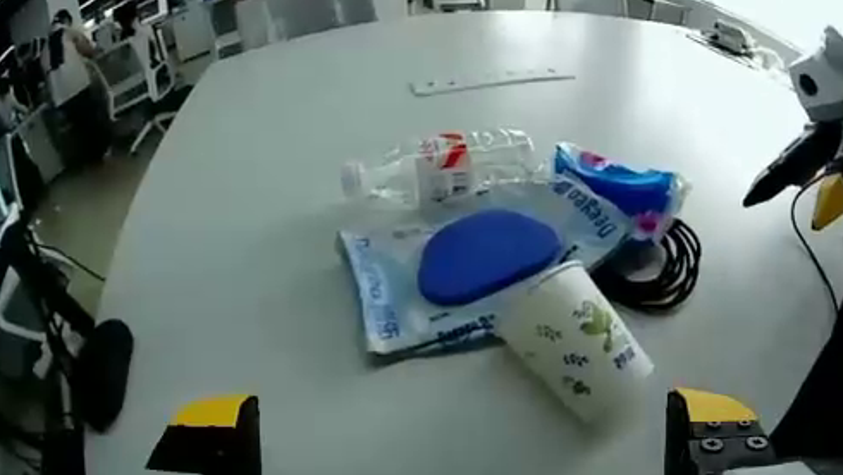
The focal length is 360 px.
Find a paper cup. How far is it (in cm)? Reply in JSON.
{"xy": [561, 324], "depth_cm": 18.4}
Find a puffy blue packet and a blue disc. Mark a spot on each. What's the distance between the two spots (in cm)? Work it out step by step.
Puffy blue packet: at (649, 195), depth ≈ 27.8 cm
Blue disc: at (489, 250), depth ≈ 27.2 cm
Offset in the image plane ≈ 14.5 cm
Depth offset = 27.8 - 27.2 = 0.6 cm
Total distance = √(offset in the image plane² + depth offset²) = √(14.5² + 0.6²) = 14.5 cm
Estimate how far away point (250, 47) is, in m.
0.828
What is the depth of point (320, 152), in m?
0.400
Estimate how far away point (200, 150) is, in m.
0.419
